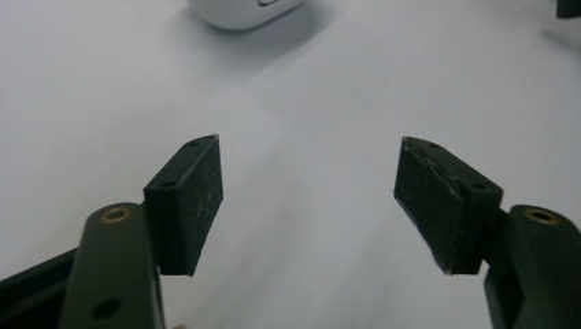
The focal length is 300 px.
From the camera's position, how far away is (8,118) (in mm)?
176

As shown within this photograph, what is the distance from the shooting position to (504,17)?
31.3 centimetres

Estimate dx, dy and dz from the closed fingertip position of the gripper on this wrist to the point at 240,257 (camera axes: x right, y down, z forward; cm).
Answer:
(-3.2, 5.4, 5.2)

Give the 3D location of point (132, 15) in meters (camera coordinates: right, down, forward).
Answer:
(-0.125, -0.118, 0.233)

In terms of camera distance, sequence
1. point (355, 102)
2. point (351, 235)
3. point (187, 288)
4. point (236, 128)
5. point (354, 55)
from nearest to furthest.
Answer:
point (187, 288) < point (351, 235) < point (236, 128) < point (355, 102) < point (354, 55)

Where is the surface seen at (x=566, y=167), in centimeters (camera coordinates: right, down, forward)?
(21.5, 0.2, 23.0)

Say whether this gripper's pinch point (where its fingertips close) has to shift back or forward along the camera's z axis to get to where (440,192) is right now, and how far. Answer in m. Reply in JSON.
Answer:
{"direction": "back", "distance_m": 0.025}

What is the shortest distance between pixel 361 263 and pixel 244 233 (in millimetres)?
68

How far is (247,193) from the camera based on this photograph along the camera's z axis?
0.178m

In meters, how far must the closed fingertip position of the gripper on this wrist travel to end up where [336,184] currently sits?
0.088

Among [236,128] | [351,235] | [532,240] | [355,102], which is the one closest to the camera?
[532,240]

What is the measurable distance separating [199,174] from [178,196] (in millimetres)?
15

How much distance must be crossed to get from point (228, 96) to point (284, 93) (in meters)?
0.041

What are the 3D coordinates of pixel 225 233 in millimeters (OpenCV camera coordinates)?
(-36, 38, 164)

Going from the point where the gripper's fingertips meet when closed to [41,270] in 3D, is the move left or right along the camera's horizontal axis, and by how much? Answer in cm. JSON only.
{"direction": "left", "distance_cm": 5.9}

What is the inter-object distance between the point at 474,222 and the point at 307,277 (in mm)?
104

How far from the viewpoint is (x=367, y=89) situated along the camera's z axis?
0.235 metres

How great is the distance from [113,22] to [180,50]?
0.057 metres

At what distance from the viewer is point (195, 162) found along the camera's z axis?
8.7 cm

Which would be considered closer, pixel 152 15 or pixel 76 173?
pixel 76 173

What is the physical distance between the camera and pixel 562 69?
291 mm

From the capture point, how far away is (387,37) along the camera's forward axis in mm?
269

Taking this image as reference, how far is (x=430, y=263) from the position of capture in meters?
0.175

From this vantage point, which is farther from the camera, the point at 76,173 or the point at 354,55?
the point at 354,55

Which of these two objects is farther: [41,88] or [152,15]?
[152,15]

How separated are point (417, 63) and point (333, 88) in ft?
0.287

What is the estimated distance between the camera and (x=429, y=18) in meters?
0.292
